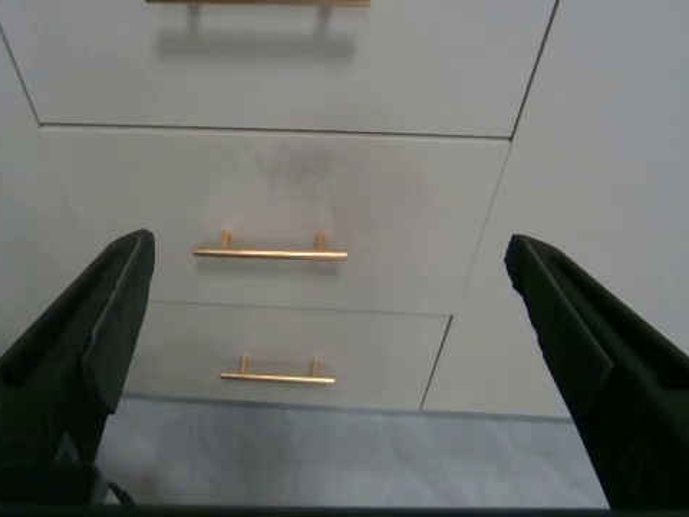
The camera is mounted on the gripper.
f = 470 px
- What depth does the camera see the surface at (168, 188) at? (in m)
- Around 0.418 m.
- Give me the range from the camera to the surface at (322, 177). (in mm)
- It's roughly 414 mm from the lens.
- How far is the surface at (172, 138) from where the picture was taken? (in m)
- Estimated at 0.381 m.
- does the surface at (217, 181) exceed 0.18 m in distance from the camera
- Yes
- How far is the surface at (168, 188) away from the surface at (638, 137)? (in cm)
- 40.0 cm or so.
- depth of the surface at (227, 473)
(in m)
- About 0.720 m.
